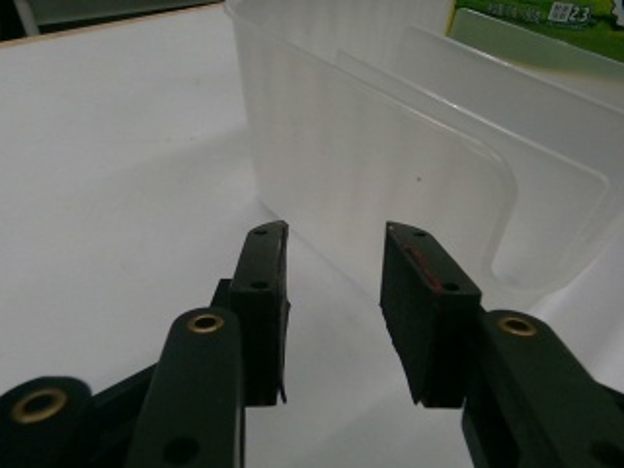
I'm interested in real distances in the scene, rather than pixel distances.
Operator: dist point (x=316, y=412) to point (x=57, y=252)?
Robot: 5.0 in.
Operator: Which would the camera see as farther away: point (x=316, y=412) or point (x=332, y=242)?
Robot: Point (x=332, y=242).
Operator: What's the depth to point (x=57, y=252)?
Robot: 7.0 in.
